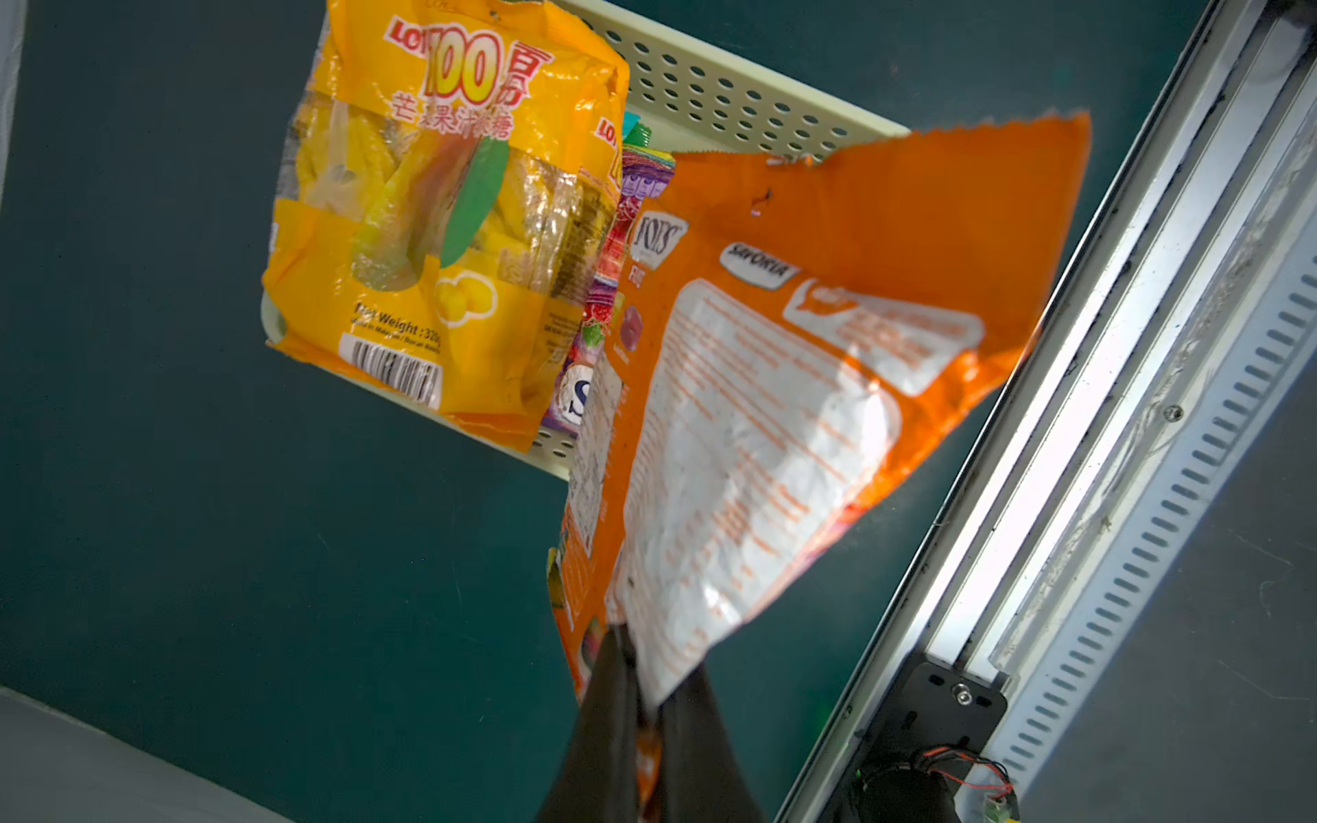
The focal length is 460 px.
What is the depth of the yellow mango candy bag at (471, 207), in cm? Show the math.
True size ≈ 14.1 cm
Opposite edges: (284, 150), (599, 246)
Apparent size = √((599 − 284)² + (246 − 150)²) = 329 px
Depth = focal length × true size / apparent size = 460 × 14.1 / 329 = 19.7 cm
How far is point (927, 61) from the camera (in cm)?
27.3
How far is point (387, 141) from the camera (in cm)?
19.4
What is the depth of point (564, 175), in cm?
18.8
